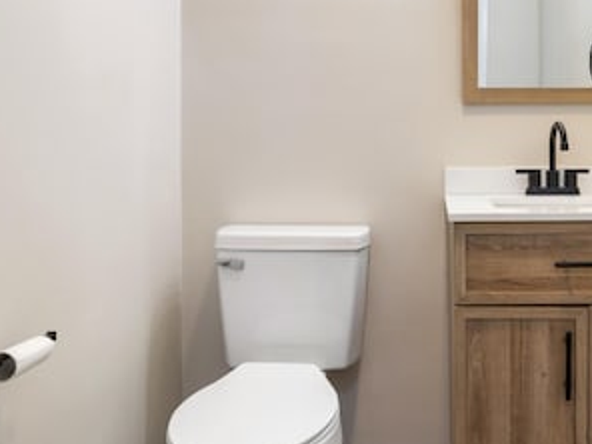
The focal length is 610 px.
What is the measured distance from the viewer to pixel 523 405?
1.45 meters

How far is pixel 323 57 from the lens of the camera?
1.95 metres

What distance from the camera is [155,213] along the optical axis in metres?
1.93

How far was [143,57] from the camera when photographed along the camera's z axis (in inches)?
70.8

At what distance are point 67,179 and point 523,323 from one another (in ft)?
3.59

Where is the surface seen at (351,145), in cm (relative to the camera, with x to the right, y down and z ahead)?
(18, -25, 196)

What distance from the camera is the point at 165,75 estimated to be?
1946 mm

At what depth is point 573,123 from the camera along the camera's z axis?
6.00 feet

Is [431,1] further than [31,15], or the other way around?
[431,1]

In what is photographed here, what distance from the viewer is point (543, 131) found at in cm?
185

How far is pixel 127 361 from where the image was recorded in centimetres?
180

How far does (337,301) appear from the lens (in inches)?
72.2

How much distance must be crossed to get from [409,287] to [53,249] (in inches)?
41.1

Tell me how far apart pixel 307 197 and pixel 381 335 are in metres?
0.51

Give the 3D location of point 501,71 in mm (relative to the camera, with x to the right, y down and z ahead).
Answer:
(658, -485, 1835)

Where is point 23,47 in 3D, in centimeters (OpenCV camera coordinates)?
(-51, -34, 127)

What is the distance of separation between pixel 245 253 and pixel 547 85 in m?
1.08

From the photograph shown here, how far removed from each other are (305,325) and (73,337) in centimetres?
61

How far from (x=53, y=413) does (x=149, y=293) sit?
498 millimetres

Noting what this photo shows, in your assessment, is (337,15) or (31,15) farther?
(337,15)
